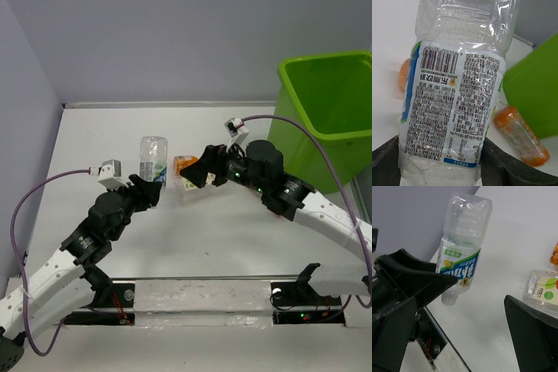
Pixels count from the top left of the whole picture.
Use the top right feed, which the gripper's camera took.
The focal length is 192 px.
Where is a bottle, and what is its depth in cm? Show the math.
Position in the image: (453, 106)
Opposite edges: (403, 102), (490, 118)
Size in the image = √((490 − 403)² + (118 − 102)²) = 88 px
Real size ≈ 5.4 cm
Distance = focal length × real size ÷ size in the image = 192 × 5.4 ÷ 88 = 11.8 cm
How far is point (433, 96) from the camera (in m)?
0.111
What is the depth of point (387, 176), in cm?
10.1
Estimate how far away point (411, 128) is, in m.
0.114
